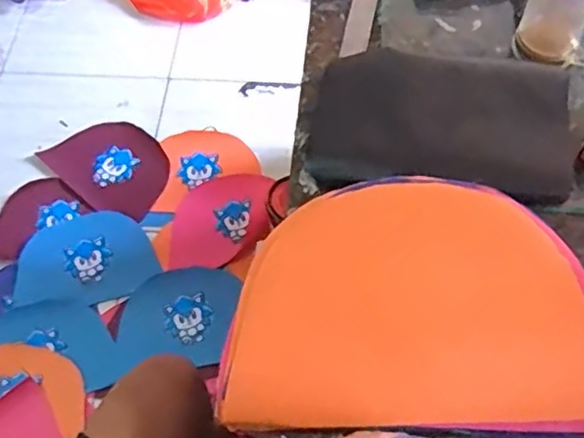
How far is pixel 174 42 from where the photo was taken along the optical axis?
1.54 metres

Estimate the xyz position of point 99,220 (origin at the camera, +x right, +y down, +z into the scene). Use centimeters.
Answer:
(-39.8, 0.8, 132.2)

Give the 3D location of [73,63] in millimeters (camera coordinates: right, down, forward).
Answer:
(-526, -372, 1570)

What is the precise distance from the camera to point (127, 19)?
1.59 m

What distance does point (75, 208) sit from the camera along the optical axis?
1339 millimetres

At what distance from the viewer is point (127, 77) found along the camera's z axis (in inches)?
60.27

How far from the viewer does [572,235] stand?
533 mm

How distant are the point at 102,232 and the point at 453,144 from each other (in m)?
0.92

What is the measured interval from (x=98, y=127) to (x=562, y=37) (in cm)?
110.4

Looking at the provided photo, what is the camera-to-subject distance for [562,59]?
605mm

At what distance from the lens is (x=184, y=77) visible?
1.51 meters

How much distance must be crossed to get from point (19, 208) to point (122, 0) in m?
0.64

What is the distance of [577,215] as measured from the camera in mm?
539

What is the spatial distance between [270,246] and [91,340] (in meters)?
0.80

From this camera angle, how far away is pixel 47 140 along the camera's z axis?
1.45 meters

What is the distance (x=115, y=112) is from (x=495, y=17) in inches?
39.85

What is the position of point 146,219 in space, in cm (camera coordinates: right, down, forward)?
(-29.7, 0.4, 130.5)

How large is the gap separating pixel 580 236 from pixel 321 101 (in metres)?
0.27
